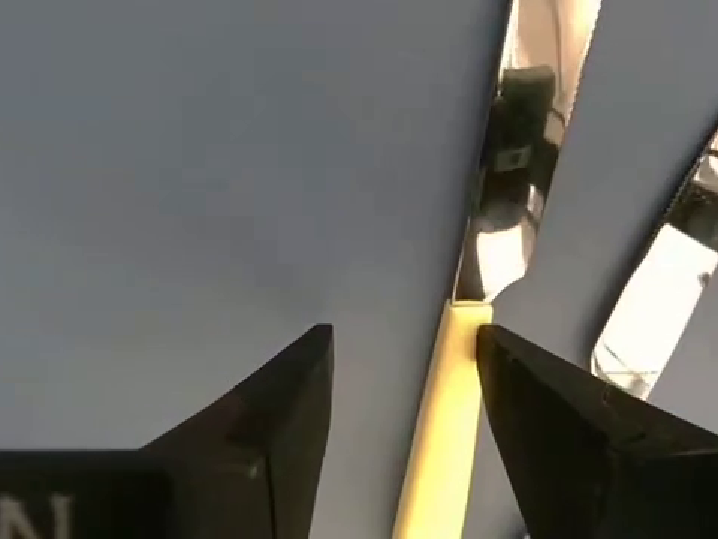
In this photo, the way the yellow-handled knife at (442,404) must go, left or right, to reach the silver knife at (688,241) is right.
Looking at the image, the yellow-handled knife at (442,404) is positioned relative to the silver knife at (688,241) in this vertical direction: down.
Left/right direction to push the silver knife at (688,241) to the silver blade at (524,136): left.
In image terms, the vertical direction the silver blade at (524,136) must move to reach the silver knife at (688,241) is down.
